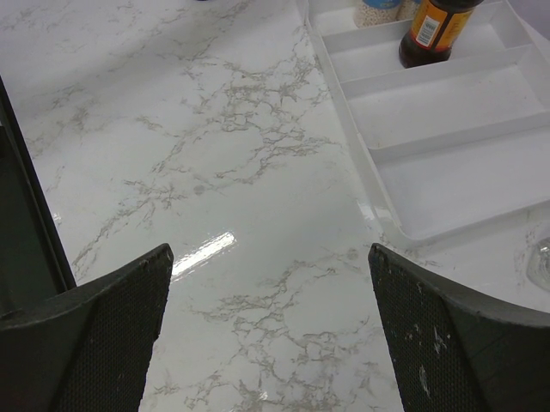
| measured fingertip distance to the white tray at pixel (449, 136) | 34 centimetres |
| the bottle at pixel (440, 21) horizontal offset from tool tip | 19 centimetres right |
| the bottle at pixel (440, 21) distance along gripper axis | 32 centimetres |
